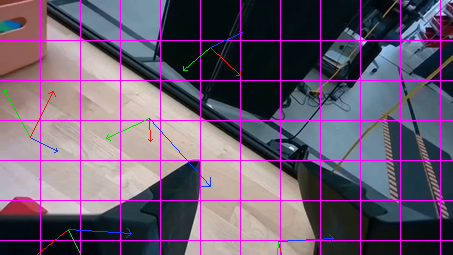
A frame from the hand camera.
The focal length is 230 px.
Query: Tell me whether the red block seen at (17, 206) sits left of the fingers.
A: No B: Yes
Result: B
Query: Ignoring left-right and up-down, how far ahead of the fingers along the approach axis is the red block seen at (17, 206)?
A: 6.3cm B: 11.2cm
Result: B
